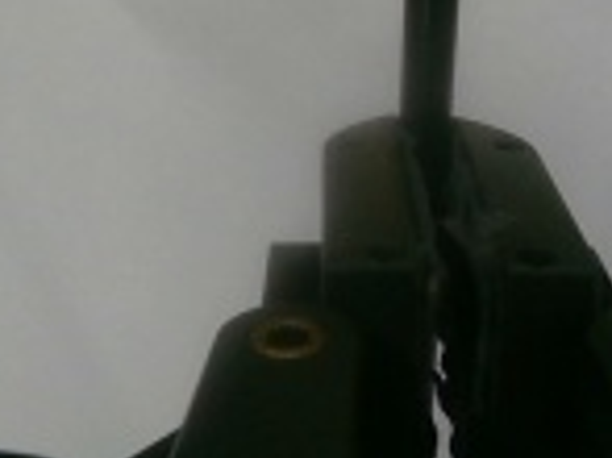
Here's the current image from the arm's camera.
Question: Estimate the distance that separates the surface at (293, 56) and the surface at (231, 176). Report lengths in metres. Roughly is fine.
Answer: About 0.04 metres.

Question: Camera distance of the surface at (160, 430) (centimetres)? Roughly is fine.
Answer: It's 21 centimetres away.

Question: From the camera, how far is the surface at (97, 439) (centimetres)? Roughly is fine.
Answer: Somewhere near 21 centimetres.

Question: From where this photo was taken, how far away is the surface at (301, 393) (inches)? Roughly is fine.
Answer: 3 inches.

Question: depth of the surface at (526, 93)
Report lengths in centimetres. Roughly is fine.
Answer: About 24 centimetres from the camera.

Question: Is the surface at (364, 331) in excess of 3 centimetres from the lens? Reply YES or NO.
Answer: YES.

